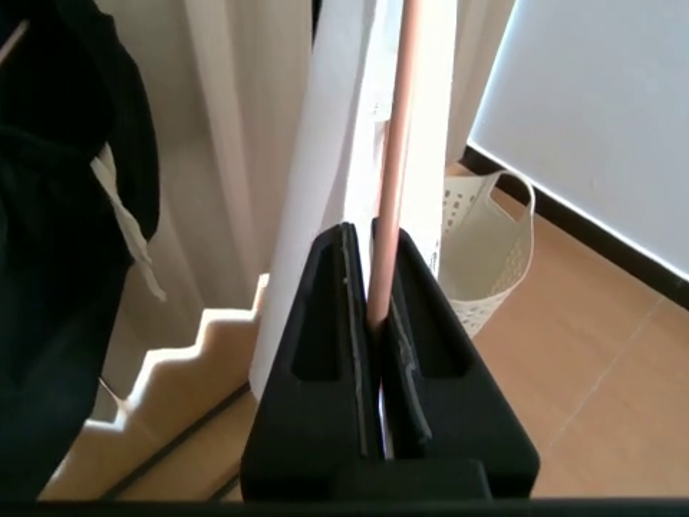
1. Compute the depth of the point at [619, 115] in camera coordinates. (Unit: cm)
I'd estimate 119.4 centimeters.
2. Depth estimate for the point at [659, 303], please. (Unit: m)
1.358 meters from the camera.
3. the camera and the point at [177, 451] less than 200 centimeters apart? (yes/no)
Yes.
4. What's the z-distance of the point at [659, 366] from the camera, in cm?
Maybe 123.8 centimeters.
